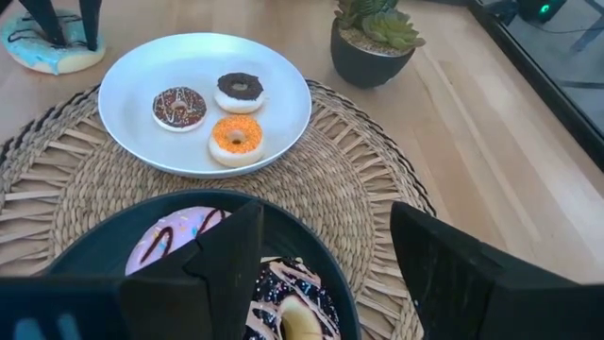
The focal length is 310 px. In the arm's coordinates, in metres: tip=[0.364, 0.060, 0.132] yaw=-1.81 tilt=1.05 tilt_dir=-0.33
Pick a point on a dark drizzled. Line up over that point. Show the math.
Dark drizzled: at (293, 297)
Spot straight below the gripper: (299, 296)
Gap right in the picture ≈ -0.003 m
Gap up in the picture ≈ -0.001 m
Picture right, in the arm's axes = (cos(yaw), sin(yaw)) = (cos(-1.81), sin(-1.81)) = (-0.237, -0.972)
Picture up, in the arm's axes = (-sin(yaw), cos(yaw)) = (0.972, -0.237)
Move = gap right × picture right + gap up × picture up = -0.003 × (-0.237, -0.972) + (-0.001) × (0.972, -0.237) = (0.000, 0.003) m
Target = tip + move = (0.364, 0.060) + (0.000, 0.003) = (0.364, 0.063) m
Length of the move = √(0.000² + 0.003²) = 0.003 m
Lined up to begin with (within 0.02 m)? 0.003 < 0.02, so yes
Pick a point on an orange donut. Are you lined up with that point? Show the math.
Orange donut: at (237, 138)
Spot straight below the gripper: (299, 296)
Gap right in the picture ≈ -0.054 m
Gap up in the picture ≈ 0.140 m
Picture right, in the arm's axes = (cos(yaw), sin(yaw)) = (cos(-1.81), sin(-1.81)) = (-0.237, -0.972)
Picture up, in the arm's axes = (-sin(yaw), cos(yaw)) = (0.972, -0.237)
Move = gap right × picture right + gap up × picture up = -0.054 × (-0.237, -0.972) + 0.140 × (0.972, -0.237) = (0.149, 0.019) m
Target = tip + move = (0.364, 0.060) + (0.149, 0.019) = (0.513, 0.079) m
Length of the move = √(0.149² + 0.019²) = 0.150 m
Lined up (within 0.02 m)? 0.150 ≥ 0.02, so no
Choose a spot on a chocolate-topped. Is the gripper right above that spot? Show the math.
Chocolate-topped: at (238, 90)
Spot straight below the gripper: (299, 296)
Gap right in the picture ≈ -0.061 m
Gap up in the picture ≈ 0.198 m
Picture right, in the arm's axes = (cos(yaw), sin(yaw)) = (cos(-1.81), sin(-1.81)) = (-0.237, -0.972)
Picture up, in the arm's axes = (-sin(yaw), cos(yaw)) = (0.972, -0.237)
Move = gap right × picture right + gap up × picture up = -0.061 × (-0.237, -0.972) + 0.198 × (0.972, -0.237) = (0.207, 0.012) m
Target = tip + move = (0.364, 0.060) + (0.207, 0.012) = (0.571, 0.072) m
Length of the move = √(0.207² + 0.012²) = 0.207 m
Lined up (within 0.02 m)? 0.207 ≥ 0.02, so no
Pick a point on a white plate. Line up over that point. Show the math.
White plate: at (133, 124)
Spot straight below the gripper: (299, 296)
Gap right in the picture ≈ -0.148 m
Gap up in the picture ≈ 0.149 m
Picture right, in the arm's axes = (cos(yaw), sin(yaw)) = (cos(-1.81), sin(-1.81)) = (-0.237, -0.972)
Picture up, in the arm's axes = (-sin(yaw), cos(yaw)) = (0.972, -0.237)
Move = gap right × picture right + gap up × picture up = -0.148 × (-0.237, -0.972) + 0.149 × (0.972, -0.237) = (0.180, 0.109) m
Target = tip + move = (0.364, 0.060) + (0.180, 0.109) = (0.544, 0.169) m
Length of the move = √(0.180² + 0.109²) = 0.210 m
Lined up to begin with (within 0.02 m)? 0.210 ≥ 0.02, so no
